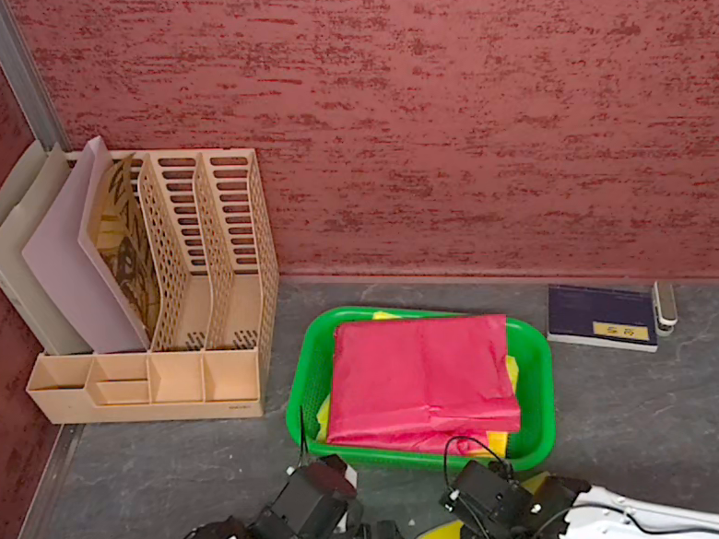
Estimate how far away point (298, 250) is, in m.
1.22
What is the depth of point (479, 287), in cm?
122.6
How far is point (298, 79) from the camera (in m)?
0.96
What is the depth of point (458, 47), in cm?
92.0
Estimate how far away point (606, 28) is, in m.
0.90
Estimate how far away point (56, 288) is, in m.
0.92
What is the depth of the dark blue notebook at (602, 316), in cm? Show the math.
True span ≈ 18.4 cm
Edge pixels: (549, 313), (656, 320)
Span in the image = √((656 − 549)² + (320 − 313)²) = 107 px
Focal length ≈ 670 px
Distance from the camera = focal length × true span ÷ span in the image = 670 × 18.4 ÷ 107 = 115.2 cm
